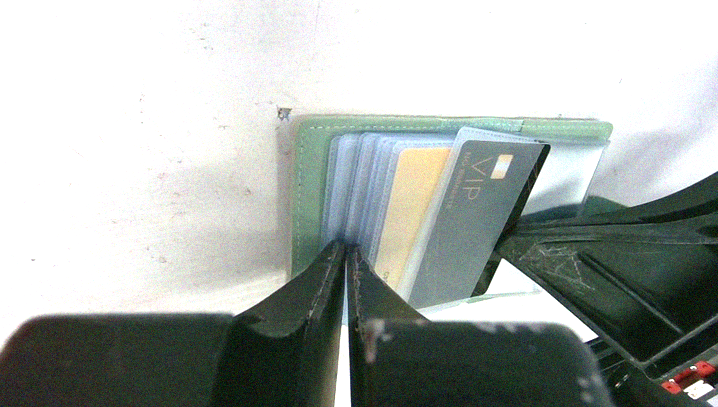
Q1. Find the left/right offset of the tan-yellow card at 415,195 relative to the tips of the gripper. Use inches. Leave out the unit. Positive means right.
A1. 1.1

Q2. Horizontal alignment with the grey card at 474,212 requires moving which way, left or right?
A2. right

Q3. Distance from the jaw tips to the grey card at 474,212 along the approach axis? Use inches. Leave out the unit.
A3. 0.8

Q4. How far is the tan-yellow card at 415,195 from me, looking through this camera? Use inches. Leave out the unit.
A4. 5.7

